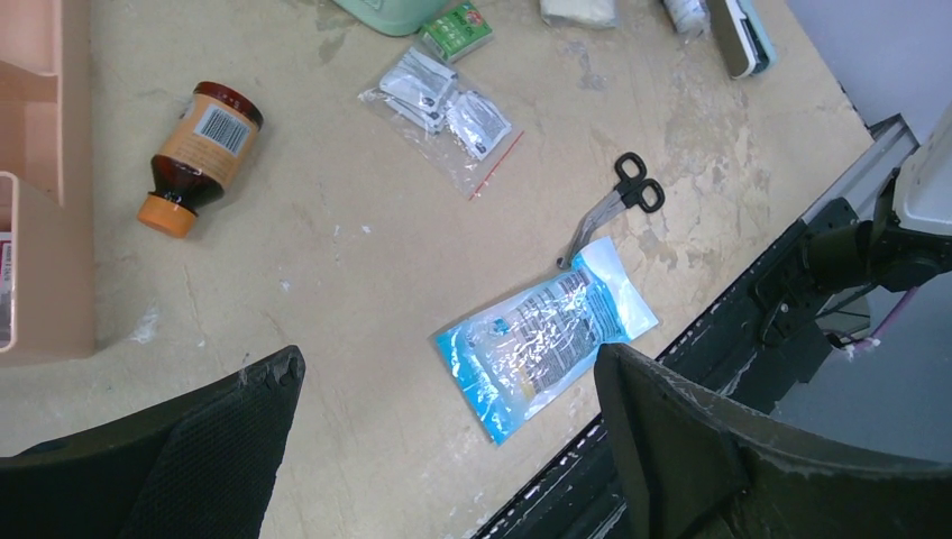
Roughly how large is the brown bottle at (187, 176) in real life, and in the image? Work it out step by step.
Actual span ≈ 10.0 cm
Edges: (156, 228), (238, 93)
Span in pixels = √((238 − 156)² + (228 − 93)²) = 158 px
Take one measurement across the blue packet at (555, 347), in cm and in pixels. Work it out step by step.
Actual span ≈ 8.4 cm
Edges: (522, 292), (575, 380)
Span in pixels = √((575 − 522)² + (380 − 292)²) = 103 px
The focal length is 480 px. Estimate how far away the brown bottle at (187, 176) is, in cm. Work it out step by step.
Distance from the camera = focal length × actual span ÷ span in pixels = 480 × 10.0 ÷ 158 = 30.4 cm
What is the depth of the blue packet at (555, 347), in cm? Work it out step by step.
Distance from the camera = focal length × actual span ÷ span in pixels = 480 × 8.4 ÷ 103 = 39.1 cm
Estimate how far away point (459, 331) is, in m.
0.36
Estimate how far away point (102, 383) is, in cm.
29.0
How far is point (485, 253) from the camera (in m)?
0.40
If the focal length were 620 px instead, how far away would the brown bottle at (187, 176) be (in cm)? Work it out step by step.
Distance from the camera = focal length × actual span ÷ span in pixels = 620 × 10.0 ÷ 158 = 39.2 cm
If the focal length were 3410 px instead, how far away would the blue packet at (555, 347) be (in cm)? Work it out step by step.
Distance from the camera = focal length × actual span ÷ span in pixels = 3410 × 8.4 ÷ 103 = 278.1 cm
